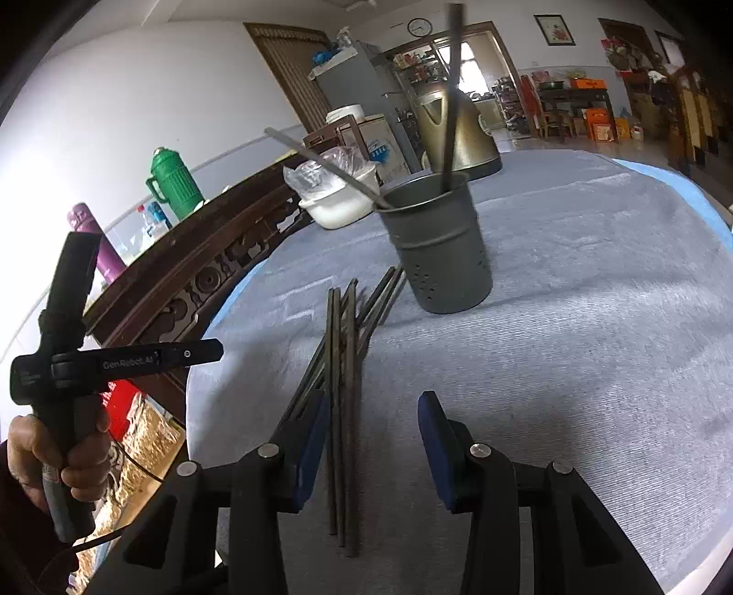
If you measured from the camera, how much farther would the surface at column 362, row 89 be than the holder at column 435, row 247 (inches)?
75 in
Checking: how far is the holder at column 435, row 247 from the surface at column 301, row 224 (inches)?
26 in
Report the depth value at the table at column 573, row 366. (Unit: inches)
6 in
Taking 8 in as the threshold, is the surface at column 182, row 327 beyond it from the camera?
yes
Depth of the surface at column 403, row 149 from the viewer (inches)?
94 in
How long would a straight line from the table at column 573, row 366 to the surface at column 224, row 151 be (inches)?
82 in
